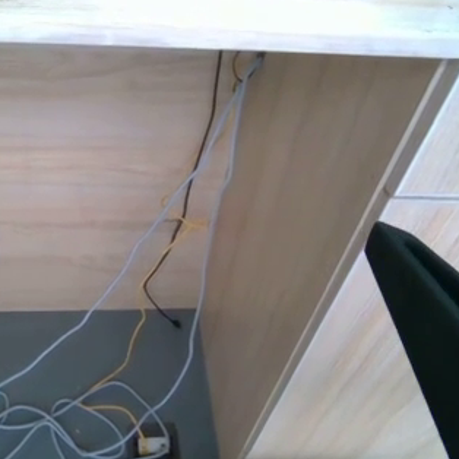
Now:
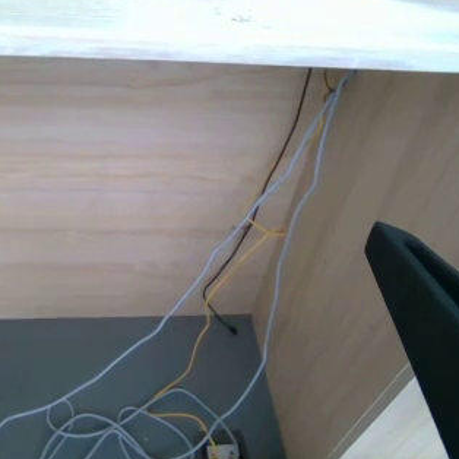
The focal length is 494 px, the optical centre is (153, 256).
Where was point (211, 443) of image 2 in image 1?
[140, 435]
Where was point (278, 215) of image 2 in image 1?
[209, 208]
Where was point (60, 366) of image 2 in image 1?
[0, 358]
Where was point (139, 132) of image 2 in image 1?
[58, 123]
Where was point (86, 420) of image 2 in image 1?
[20, 412]
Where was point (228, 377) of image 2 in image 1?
[167, 371]
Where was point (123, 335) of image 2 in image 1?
[66, 328]
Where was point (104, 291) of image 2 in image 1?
[46, 284]
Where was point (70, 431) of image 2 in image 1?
[3, 423]
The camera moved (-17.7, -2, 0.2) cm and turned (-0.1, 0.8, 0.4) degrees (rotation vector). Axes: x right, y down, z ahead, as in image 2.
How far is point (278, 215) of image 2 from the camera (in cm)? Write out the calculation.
Match in image 1: (209, 208)
Lens distortion: small
Corrected for the turn = (209, 208) rotated by (0.1, -0.8, -0.4) degrees = (202, 207)
Parallax in x = 202 - 278 = -76 px
Pixels from centre = 202 - 153 = 49 px
Depth = (focal length * move right - pixels from centre * move ahead) / parallax = (494 * (-17.7) - 49 * 0.2) / (-76) = (-8743.8 - 9.8) / (-76) = -8753.6 / (-76) = 115.2 cm
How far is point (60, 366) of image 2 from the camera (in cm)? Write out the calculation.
Match in image 1: (0, 358)
Lens distortion: small
Corrected for the turn = (0, 358) rotated by (0.1, -0.8, -0.4) degrees = (-7, 359)
Parallax in x = -7 - 60 = -67 px
Pixels from centre = -7 - 153 = -160 px
Depth = (focal length * move right - pixels from centre * move ahead) / parallax = (494 * (-17.7) - (-160) * 0.2) / (-67) = (-8743.8 - (-32)) / (-67) = -8711.8 / (-67) = 130.0 cm
